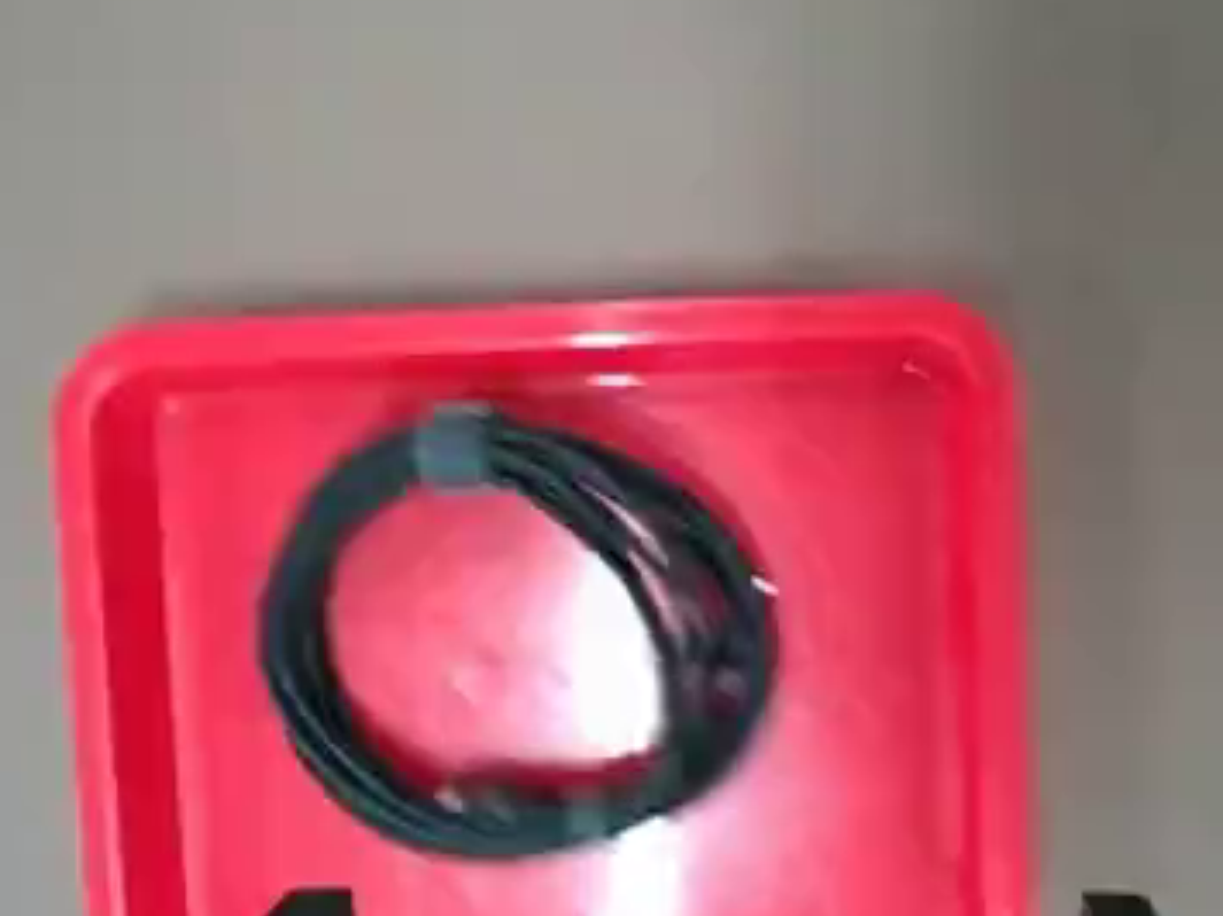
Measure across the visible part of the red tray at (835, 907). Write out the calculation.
Real size ≈ 32.1 cm
Opposite edges: (74, 707), (1024, 667)
Apparent size = √((1024 - 74)² + (707 - 667)²) = 951 px
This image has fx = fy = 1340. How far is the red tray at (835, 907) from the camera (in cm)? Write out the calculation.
Distance = focal length · real size / apparent size = 1340 · 32.1 / 951 = 45.2 cm
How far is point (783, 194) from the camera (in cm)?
47.9
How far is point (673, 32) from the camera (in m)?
0.47
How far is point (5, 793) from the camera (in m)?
0.49
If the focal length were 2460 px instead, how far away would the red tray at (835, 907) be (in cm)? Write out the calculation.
Distance = focal length · real size / apparent size = 2460 · 32.1 / 951 = 83.0 cm
